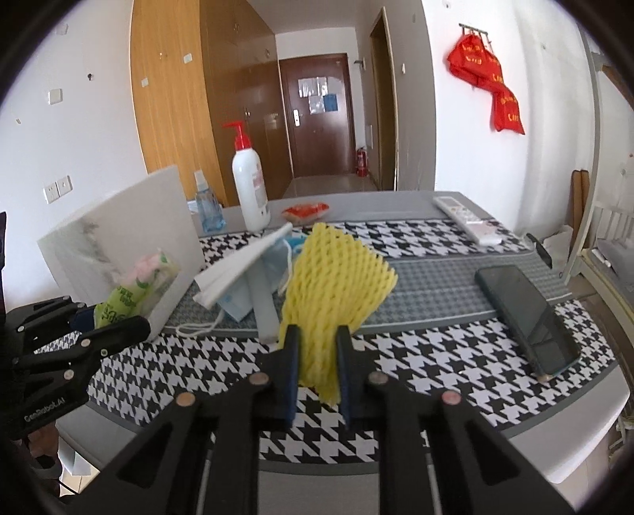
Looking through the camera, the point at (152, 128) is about 111 cm away.
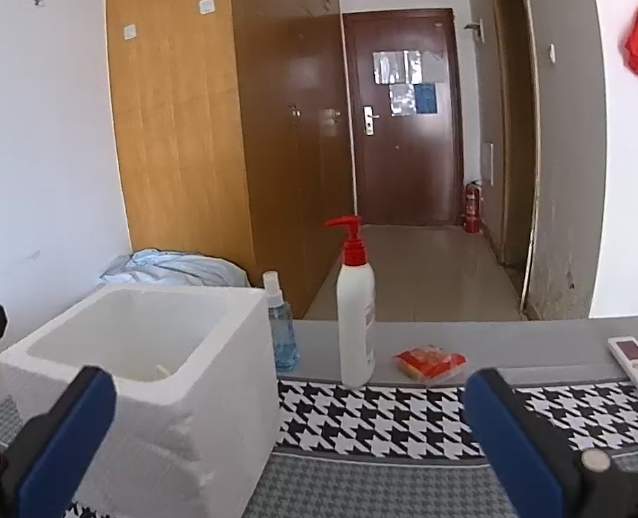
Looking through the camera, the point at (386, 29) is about 339 cm away.
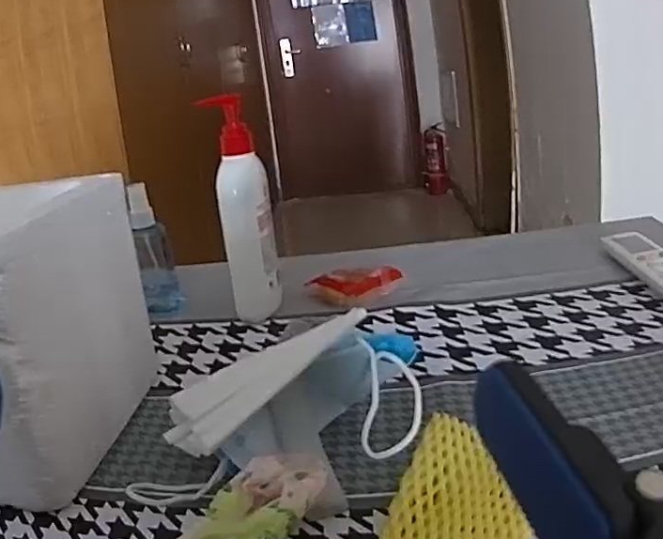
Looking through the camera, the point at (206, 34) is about 239 cm away.
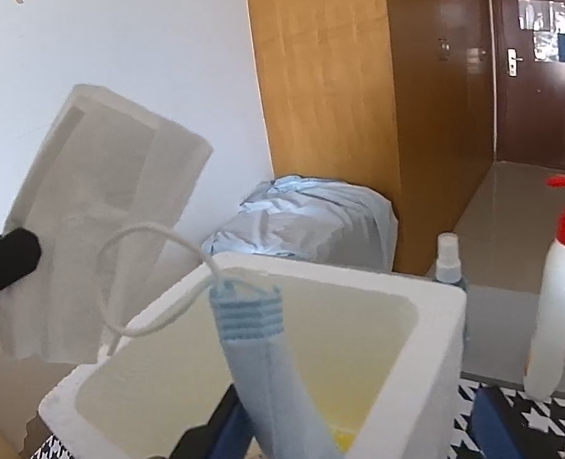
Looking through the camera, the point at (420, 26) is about 137 cm away.
